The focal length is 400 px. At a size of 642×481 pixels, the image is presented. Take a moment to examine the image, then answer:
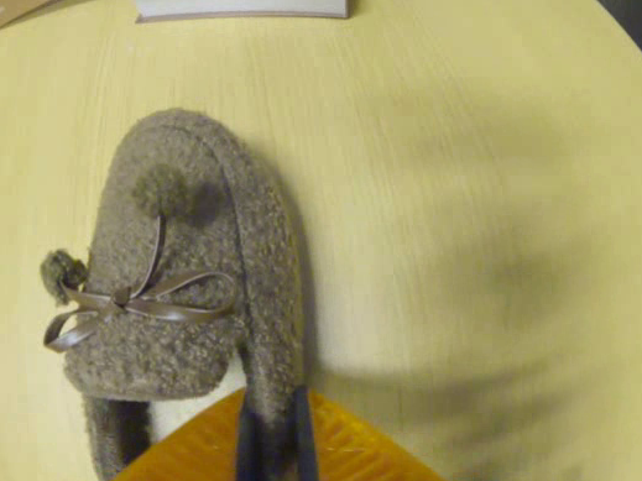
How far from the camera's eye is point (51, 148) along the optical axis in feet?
0.771

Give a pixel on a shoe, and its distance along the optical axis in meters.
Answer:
(194, 275), 0.138 meters

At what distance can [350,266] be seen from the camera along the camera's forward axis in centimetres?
20.6

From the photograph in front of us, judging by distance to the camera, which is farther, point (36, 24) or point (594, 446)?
point (36, 24)

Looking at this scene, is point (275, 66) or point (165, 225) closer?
point (165, 225)

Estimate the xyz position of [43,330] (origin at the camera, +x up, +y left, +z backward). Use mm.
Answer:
(-64, 168, -201)

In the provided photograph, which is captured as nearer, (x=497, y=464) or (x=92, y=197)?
(x=497, y=464)

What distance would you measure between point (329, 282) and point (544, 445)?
16.5 cm

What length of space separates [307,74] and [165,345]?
0.204 m

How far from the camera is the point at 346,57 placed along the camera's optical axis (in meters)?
0.244

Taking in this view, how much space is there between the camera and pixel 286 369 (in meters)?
0.140

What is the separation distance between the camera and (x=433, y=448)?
177 millimetres

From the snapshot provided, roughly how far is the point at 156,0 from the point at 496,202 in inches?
11.41

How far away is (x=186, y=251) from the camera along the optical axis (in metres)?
0.143

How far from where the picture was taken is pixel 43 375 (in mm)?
193

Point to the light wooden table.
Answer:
(473, 188)

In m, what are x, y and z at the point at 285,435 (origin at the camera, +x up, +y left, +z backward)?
(-0.079, 0.011, -0.127)

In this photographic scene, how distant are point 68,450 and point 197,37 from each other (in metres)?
0.336

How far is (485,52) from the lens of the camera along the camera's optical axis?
24.4cm
